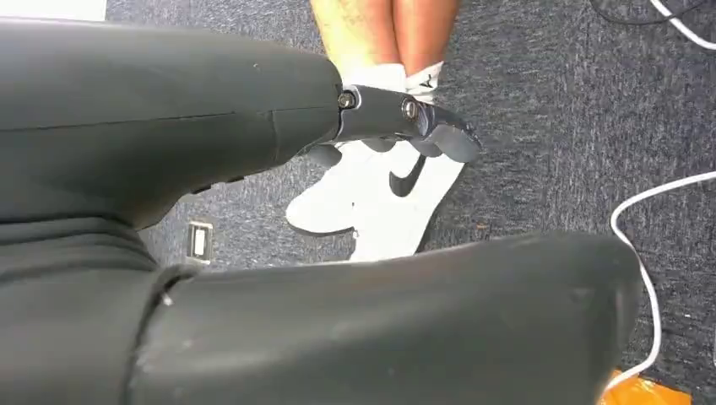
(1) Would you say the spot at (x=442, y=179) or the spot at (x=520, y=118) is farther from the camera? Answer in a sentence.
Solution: The farther one is the spot at (x=520, y=118).
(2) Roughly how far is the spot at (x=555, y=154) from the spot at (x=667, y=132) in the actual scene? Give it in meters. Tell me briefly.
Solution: Looks like 0.115m.
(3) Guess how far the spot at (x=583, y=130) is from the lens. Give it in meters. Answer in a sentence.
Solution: The camera is 0.457m from the spot at (x=583, y=130).
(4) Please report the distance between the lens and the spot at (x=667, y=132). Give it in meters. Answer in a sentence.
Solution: That's 0.416m.
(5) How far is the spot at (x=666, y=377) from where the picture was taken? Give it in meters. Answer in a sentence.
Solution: The depth is 0.399m.
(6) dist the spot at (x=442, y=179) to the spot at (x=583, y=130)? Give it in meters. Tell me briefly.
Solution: Roughly 0.202m in a straight line.
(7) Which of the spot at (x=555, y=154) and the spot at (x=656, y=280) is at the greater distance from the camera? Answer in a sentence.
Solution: I think the spot at (x=555, y=154).
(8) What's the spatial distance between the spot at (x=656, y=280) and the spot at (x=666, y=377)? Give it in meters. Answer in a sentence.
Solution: It's about 0.105m.
